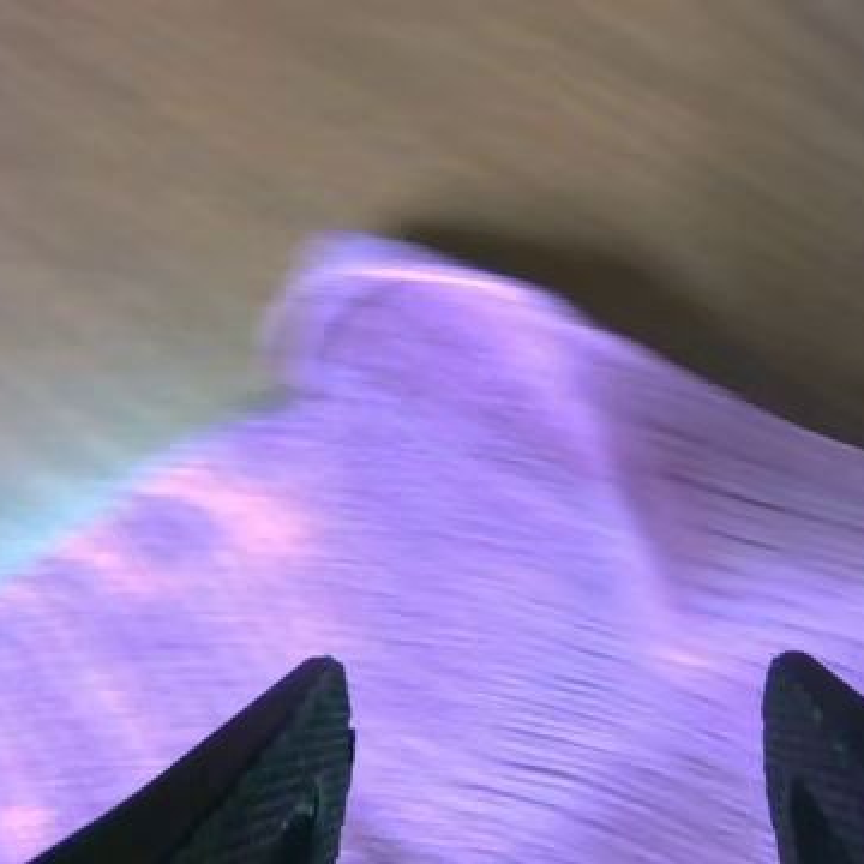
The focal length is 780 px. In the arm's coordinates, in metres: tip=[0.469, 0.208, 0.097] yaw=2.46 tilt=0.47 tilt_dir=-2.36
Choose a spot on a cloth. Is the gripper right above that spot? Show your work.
Cloth: pixel (514, 519)
Where the gripper would land: (527, 581)
Error right in the image: about -0.003 m
Error up in the image: about 0.015 m
Image right, in the arm's axes = (cos(yaw), sin(yaw)) = (cos(2.46), sin(2.46)) = (-0.777, 0.630)
Image up, in the arm's axes = (-sin(yaw), cos(yaw)) = (-0.630, -0.777)
Move = error right * image right + error up * image up = -0.003 * (-0.777, 0.630) + 0.015 * (-0.630, -0.777) = (-0.007, -0.014) m
Target = tip + move = (0.469, 0.208) + (-0.007, -0.014) = (0.462, 0.194) m
Length of the move = sqrt((-0.007)^2 + (-0.014)^2) = 0.016 m
Lined up (within 0.02 m)? 0.016 < 0.02, so yes
